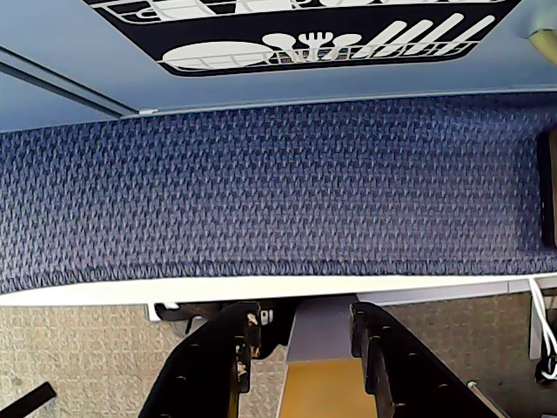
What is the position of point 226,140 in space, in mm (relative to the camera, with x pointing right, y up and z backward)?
(-39, 36, -312)

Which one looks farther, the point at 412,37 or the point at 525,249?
the point at 525,249

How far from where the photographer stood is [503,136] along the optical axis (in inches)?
12.31

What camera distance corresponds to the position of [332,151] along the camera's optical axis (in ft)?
1.027

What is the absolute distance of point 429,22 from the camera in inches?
7.63

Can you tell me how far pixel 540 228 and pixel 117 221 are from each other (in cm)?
24.0

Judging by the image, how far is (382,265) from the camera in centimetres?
32.3

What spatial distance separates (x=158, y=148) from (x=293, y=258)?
96mm

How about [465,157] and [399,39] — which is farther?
[465,157]

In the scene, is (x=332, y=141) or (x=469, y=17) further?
(x=332, y=141)

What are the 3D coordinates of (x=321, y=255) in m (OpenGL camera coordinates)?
(0.013, -0.027, -0.320)

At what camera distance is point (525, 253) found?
32.5cm

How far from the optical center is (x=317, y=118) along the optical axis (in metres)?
0.311

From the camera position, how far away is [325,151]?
313mm

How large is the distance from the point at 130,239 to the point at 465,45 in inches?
8.03

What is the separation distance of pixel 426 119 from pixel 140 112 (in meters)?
0.155

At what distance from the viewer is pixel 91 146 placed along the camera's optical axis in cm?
31.1

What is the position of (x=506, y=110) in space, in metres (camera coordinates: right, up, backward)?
(0.115, 0.054, -0.310)

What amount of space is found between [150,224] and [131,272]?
0.098 feet

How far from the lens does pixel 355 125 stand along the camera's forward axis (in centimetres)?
31.2

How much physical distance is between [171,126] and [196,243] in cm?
6.6
